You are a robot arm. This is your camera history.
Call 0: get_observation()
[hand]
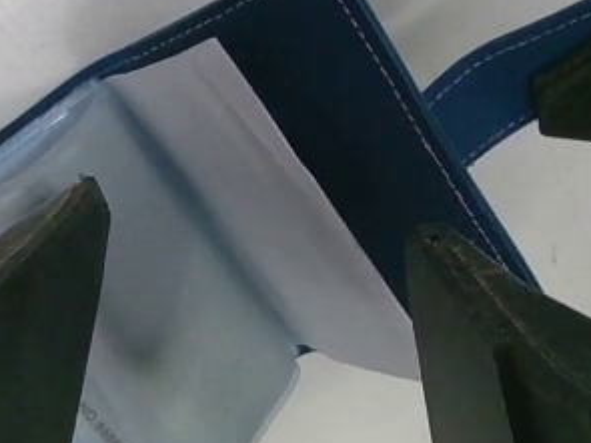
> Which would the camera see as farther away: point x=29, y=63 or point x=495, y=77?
point x=29, y=63
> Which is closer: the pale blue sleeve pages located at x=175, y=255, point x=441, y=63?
the pale blue sleeve pages located at x=175, y=255
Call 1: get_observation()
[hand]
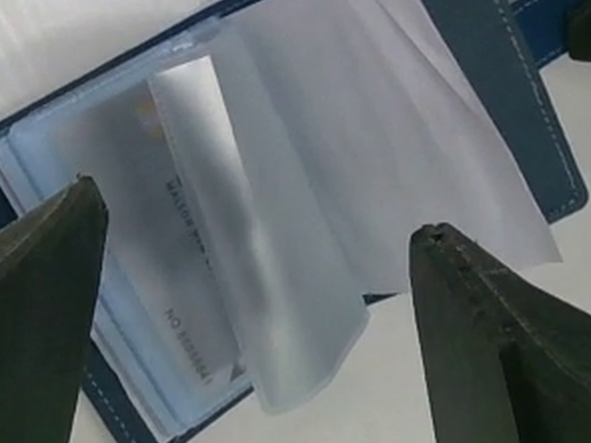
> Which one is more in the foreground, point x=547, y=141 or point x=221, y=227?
point x=221, y=227
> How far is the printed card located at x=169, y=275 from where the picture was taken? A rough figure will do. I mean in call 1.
215 mm
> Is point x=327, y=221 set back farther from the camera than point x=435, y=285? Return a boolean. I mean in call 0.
true
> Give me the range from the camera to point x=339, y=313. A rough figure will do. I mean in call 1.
222 mm
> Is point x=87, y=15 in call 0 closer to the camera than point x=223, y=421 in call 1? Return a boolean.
true
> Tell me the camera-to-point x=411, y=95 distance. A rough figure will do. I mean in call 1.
224 mm
